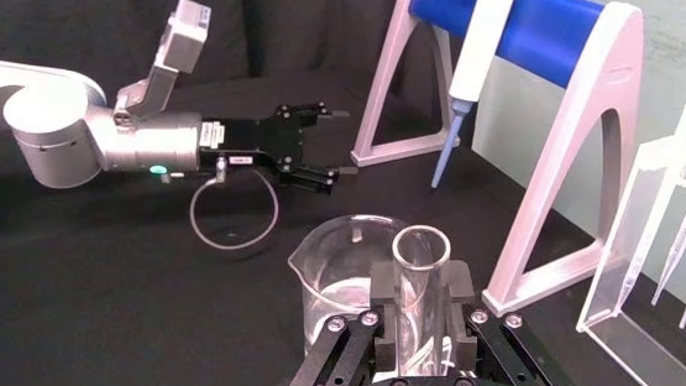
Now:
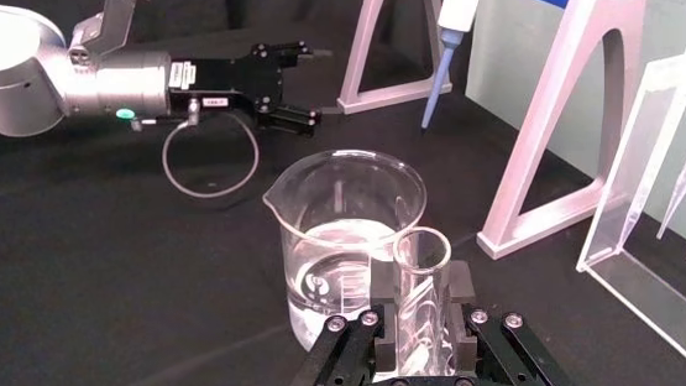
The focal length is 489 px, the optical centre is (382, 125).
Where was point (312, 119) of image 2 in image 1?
[330, 178]
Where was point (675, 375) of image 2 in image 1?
out of view
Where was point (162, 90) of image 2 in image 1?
[193, 149]
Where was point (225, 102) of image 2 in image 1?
[250, 160]
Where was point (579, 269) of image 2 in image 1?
[578, 329]
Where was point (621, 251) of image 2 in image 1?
[618, 313]
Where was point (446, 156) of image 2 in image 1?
[454, 211]
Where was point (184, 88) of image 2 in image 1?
[214, 147]
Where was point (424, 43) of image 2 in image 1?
[434, 98]
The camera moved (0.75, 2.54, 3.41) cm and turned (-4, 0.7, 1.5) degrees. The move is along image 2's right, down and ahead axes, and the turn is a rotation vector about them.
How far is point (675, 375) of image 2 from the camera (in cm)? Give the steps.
In image 1: out of view, so can't triangulate
Depth by eye: about 33.1 cm
